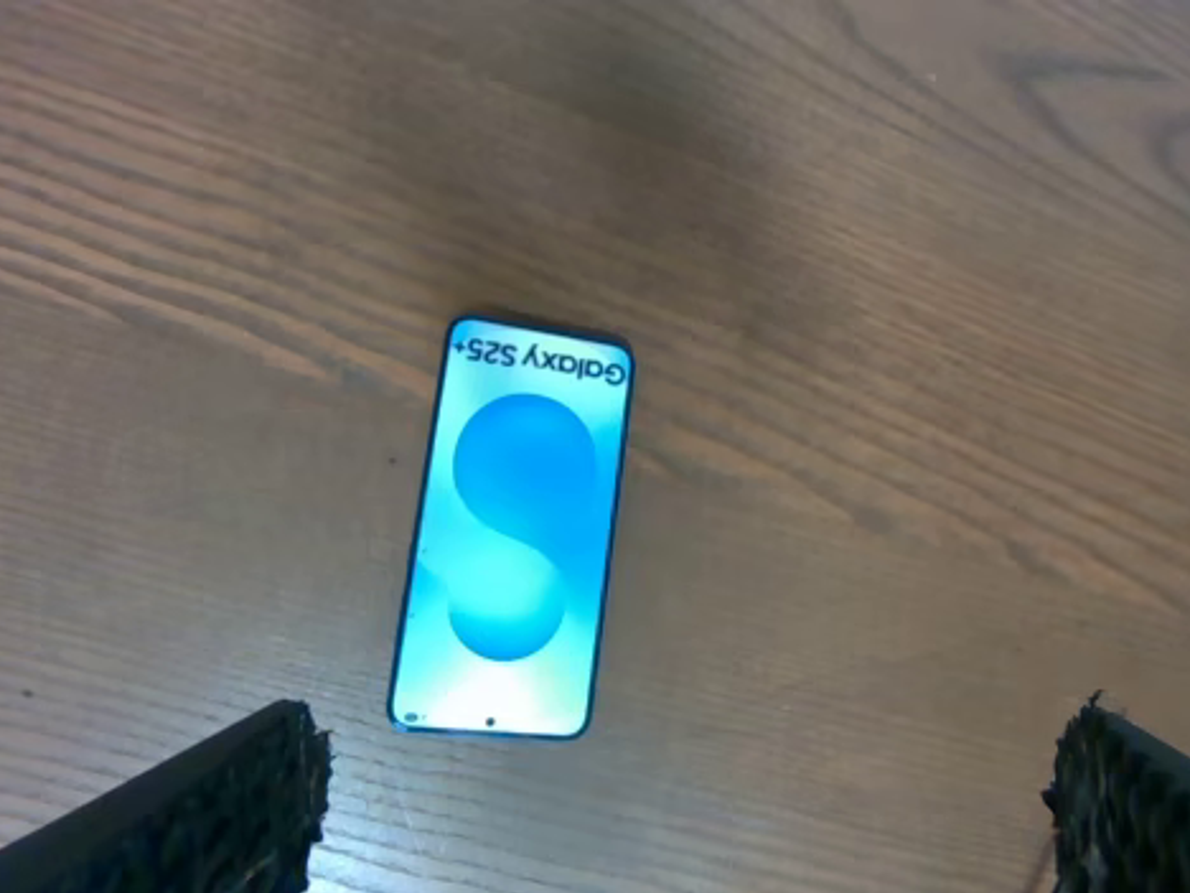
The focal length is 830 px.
What would the phone measure tip to tip?
15.8 cm
How wide should I open the fingers to get around the phone?
7.5 cm
